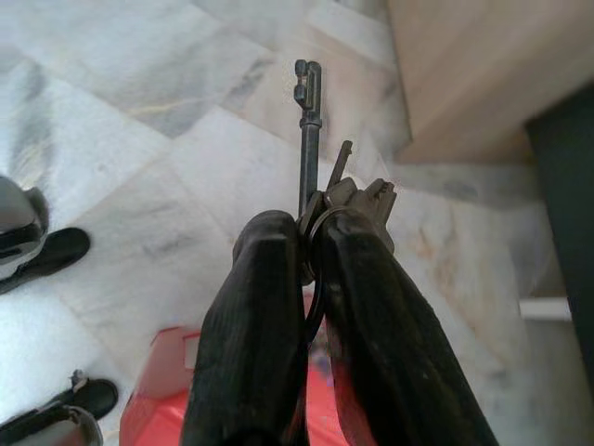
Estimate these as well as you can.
The camera depth at the surface at 56,378 is 0.644 m.
Looking at the surface at 303,177 and the surface at 73,275, what sits nearer the lens is the surface at 303,177.
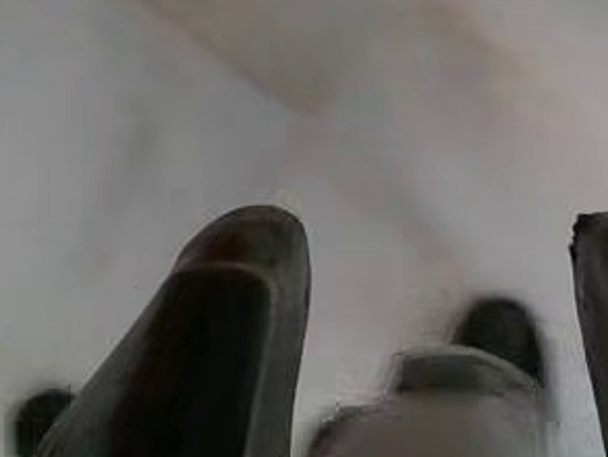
The camera depth at the surface at 119,167 is 0.688 m.
